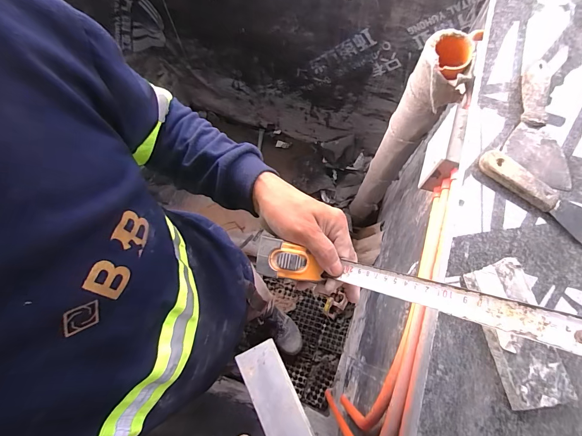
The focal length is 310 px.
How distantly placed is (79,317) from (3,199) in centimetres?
9.1

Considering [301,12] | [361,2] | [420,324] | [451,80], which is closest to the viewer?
[420,324]

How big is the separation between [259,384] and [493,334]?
251 mm

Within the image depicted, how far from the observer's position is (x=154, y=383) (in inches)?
11.91

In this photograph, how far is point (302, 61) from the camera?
1.23 metres

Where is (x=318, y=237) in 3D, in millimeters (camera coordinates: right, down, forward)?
(28, 19, 302)

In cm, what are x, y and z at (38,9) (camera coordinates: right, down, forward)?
(-15.7, -13.0, 21.1)

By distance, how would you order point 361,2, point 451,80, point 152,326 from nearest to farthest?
point 152,326, point 451,80, point 361,2

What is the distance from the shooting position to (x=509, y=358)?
301 millimetres

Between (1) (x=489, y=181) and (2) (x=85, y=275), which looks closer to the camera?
(2) (x=85, y=275)

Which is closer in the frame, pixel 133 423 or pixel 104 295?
pixel 104 295

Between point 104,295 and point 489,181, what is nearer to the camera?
point 104,295

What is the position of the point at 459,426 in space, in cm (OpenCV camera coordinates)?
(17.2, 21.3, 29.8)

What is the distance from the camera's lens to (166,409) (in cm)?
33.9

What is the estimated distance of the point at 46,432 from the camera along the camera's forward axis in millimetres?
223

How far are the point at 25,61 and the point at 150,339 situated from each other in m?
0.22

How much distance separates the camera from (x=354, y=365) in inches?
38.37

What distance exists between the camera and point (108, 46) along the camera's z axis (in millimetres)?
263

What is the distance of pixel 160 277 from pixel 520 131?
48.6 centimetres

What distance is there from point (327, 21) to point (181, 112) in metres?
0.87

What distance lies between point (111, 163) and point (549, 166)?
0.51 meters

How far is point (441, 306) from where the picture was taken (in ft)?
0.74

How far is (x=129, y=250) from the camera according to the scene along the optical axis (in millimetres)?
253
